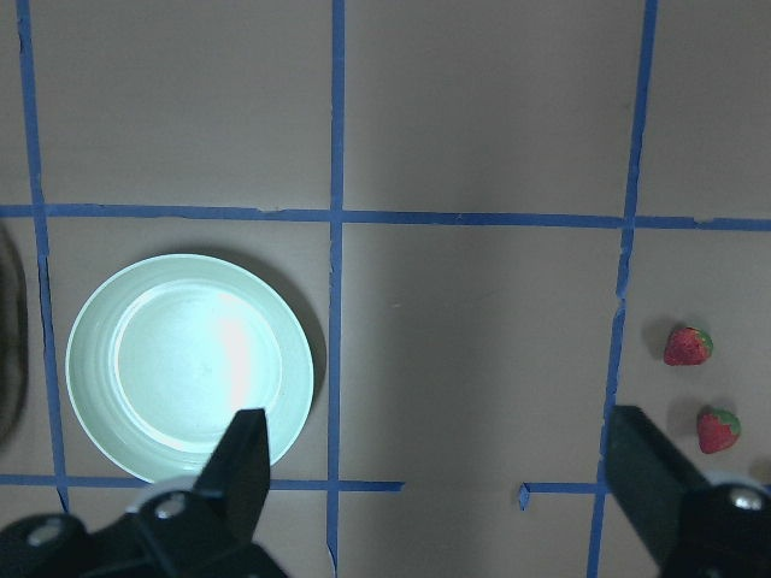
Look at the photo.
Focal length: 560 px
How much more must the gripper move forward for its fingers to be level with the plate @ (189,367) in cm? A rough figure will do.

29

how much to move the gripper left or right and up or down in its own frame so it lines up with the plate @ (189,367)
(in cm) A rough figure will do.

19 to the left and 9 down

